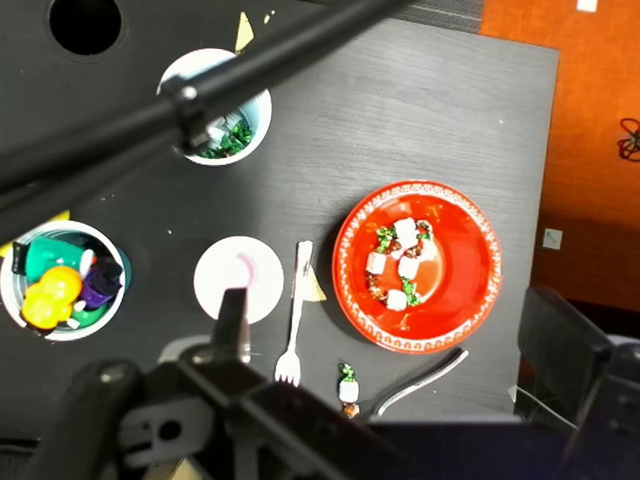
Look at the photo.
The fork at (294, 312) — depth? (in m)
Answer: 0.549 metres from the camera.
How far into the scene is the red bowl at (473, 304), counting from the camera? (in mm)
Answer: I'd estimate 530 millimetres.
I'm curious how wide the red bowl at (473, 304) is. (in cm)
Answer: That'd be about 17.7 centimetres.
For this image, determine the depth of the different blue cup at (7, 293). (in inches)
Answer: Approximately 16.0 inches.
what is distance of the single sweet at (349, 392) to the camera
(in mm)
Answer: About 556 millimetres from the camera.
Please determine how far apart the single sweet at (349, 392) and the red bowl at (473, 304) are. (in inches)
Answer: Looks like 6.4 inches.
